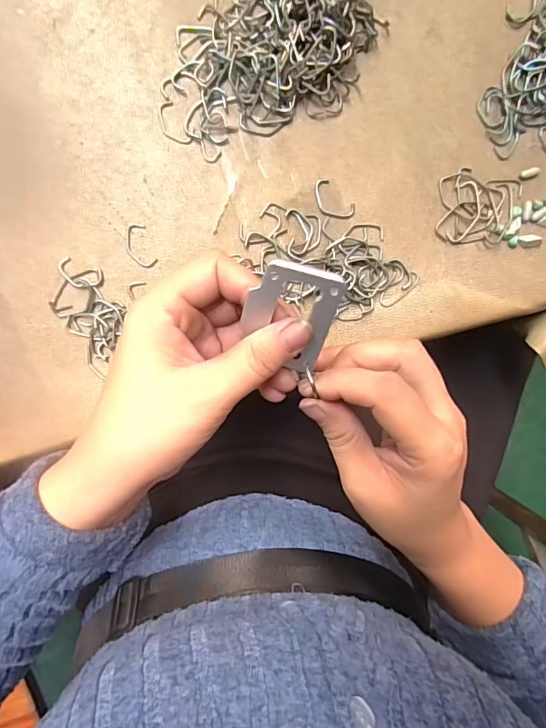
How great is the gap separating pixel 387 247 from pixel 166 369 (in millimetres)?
204

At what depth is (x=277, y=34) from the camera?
29.4 centimetres

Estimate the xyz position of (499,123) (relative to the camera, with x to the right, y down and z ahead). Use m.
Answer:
(0.161, -0.171, 0.314)

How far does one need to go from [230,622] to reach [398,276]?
0.793ft

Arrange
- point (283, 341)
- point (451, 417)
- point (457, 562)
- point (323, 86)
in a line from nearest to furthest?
point (283, 341), point (451, 417), point (457, 562), point (323, 86)

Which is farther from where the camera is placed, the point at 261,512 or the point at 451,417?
the point at 261,512

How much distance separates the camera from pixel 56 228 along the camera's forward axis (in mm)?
306

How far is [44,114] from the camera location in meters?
0.30

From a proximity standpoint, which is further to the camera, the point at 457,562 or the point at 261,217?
the point at 261,217

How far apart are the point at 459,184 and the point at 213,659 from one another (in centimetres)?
32.2

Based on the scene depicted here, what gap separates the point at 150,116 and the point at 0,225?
4.99 inches

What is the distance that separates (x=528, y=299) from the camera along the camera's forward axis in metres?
0.33

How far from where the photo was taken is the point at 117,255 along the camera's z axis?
1.021 feet

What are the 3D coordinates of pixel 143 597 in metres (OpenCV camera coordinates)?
(-0.081, 0.145, 0.280)

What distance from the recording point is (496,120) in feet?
1.03

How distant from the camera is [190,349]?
19.4 centimetres

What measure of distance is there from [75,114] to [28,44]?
0.05 m

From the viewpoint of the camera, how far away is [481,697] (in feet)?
0.58

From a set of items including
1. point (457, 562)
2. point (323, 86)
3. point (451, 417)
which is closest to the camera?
point (451, 417)

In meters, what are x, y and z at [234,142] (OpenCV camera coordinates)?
(-0.027, -0.154, 0.306)

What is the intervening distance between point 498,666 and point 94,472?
24.9cm

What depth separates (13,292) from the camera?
308mm

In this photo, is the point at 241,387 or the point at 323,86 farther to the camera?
the point at 323,86
